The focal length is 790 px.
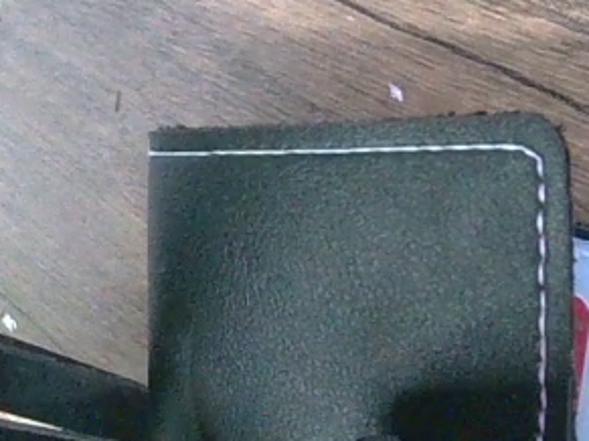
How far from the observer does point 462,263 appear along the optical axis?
93 mm

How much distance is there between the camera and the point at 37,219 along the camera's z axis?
0.17 metres

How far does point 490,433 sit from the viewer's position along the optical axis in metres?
0.09

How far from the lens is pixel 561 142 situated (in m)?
0.09

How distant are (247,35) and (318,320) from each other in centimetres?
5.3

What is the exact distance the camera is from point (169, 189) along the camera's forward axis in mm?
121

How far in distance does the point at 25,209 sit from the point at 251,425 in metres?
0.08

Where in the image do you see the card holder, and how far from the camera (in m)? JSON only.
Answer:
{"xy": [343, 284], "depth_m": 0.104}

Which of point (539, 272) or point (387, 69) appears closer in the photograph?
point (539, 272)

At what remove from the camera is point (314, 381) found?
0.354 feet

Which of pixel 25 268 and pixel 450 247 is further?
pixel 25 268

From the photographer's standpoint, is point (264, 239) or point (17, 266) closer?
point (264, 239)

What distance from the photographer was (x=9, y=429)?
9.9cm

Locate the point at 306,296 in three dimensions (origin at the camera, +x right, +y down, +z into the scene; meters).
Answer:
(0.002, 0.010, 0.107)

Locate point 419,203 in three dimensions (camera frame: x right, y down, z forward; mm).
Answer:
(15, -2, 96)

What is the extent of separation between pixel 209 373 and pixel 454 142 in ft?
0.17

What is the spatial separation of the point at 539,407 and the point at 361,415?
0.03 metres

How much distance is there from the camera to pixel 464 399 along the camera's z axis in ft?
0.31
